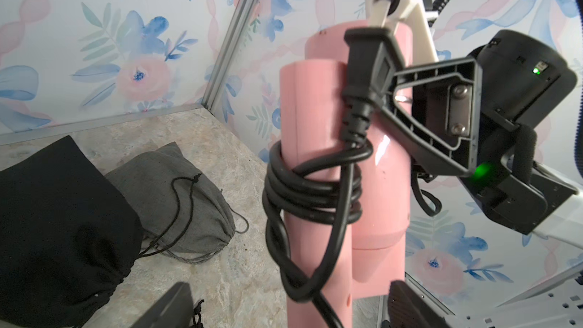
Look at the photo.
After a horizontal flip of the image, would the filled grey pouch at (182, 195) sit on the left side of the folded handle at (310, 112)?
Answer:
No
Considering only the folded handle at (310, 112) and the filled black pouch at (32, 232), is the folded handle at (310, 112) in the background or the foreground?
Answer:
The foreground
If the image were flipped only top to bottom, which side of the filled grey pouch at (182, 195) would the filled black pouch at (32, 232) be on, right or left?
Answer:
Left
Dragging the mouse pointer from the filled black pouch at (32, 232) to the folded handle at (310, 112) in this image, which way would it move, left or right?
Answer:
Right
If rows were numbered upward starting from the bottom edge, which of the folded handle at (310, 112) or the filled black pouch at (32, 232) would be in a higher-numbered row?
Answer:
The folded handle
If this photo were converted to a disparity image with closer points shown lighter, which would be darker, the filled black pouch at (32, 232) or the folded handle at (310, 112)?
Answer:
The filled black pouch
